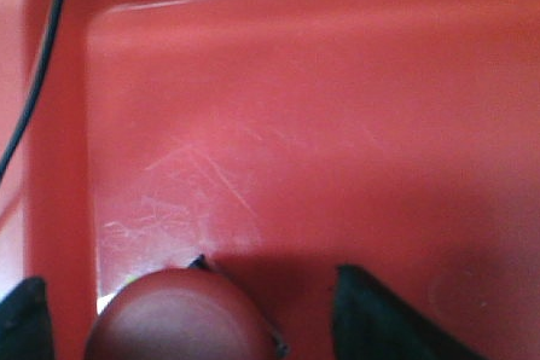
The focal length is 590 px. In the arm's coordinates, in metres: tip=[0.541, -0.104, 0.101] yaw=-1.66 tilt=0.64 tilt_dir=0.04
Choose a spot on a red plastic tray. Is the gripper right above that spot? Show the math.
Red plastic tray: pixel (303, 85)
Where the gripper would land: (201, 318)
Gap right in the picture ≈ 0.029 m
Gap up in the picture ≈ 0.076 m
Picture right, in the arm's axes = (cos(yaw), sin(yaw)) = (cos(-1.66), sin(-1.66)) = (-0.089, -0.996)
Picture up, in the arm's axes = (-sin(yaw), cos(yaw)) = (0.996, -0.089)
Move = gap right × picture right + gap up × picture up = 0.029 × (-0.089, -0.996) + 0.076 × (0.996, -0.089) = (0.073, -0.036) m
Goal = tip + move = (0.541, -0.104) + (0.073, -0.036) = (0.614, -0.140) m
Distance to move = √(0.073² + (-0.036)²) = 0.081 m
Lined up (within 0.02 m)? 0.081 ≥ 0.02, so no
